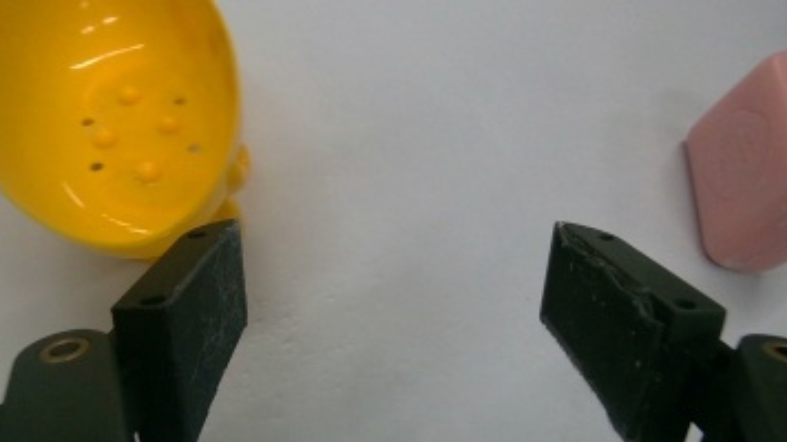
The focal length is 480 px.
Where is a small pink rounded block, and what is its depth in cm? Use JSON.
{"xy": [759, 142], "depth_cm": 18.3}
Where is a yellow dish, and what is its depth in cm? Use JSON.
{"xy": [102, 102], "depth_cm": 17.0}
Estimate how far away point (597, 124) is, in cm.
23.3
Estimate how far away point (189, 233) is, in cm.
10.1
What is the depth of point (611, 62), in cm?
25.7
